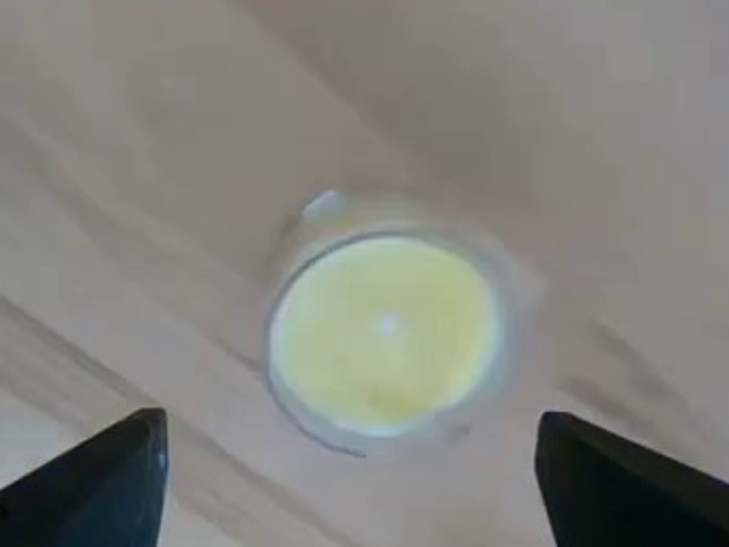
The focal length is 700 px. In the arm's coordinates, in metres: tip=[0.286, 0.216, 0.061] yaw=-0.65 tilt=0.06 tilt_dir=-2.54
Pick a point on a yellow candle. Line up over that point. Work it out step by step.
Yellow candle: pixel (387, 329)
Going straight down, the gripper lands at: (350, 335)
Gap right in the picture ≈ 0.007 m
Gap up in the picture ≈ 0.002 m
Picture right, in the arm's axes = (cos(yaw), sin(yaw)) = (cos(-0.65), sin(-0.65)) = (0.796, -0.605)
Picture up, in the arm's axes = (-sin(yaw), cos(yaw)) = (0.605, 0.796)
Move = gap right × picture right + gap up × picture up = 0.007 × (0.796, -0.605) + 0.002 × (0.605, 0.796) = (0.007, -0.003) m
Target = tip + move = (0.286, 0.216) + (0.007, -0.003) = (0.293, 0.213) m
Distance to move = √(0.007² + (-0.003)²) = 0.008 m
Lined up to begin with (within 0.02 m)? 0.008 < 0.02, so yes
